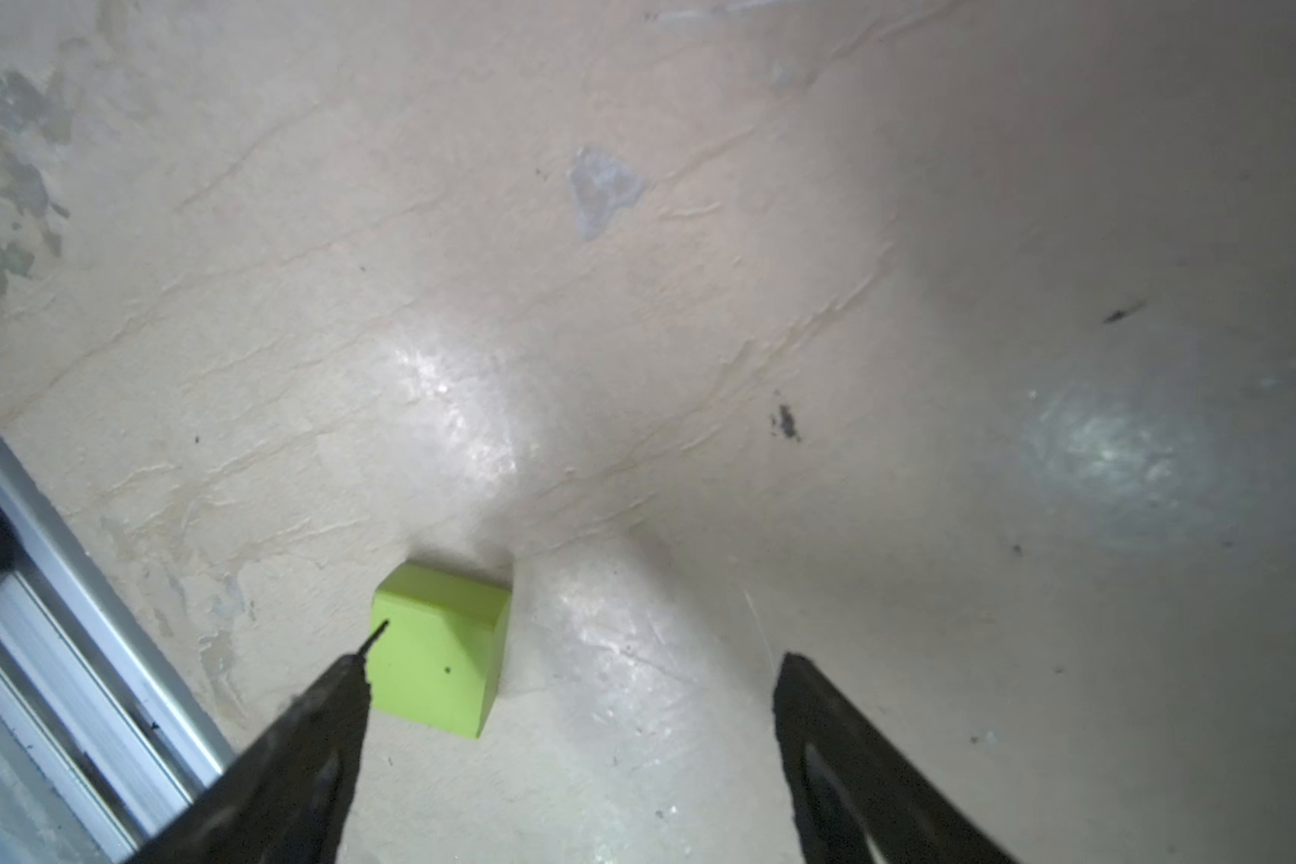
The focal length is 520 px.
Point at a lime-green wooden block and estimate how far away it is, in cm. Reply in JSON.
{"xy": [436, 659], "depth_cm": 12.1}
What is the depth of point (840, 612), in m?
0.119
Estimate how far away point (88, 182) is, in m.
0.135
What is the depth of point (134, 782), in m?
0.163
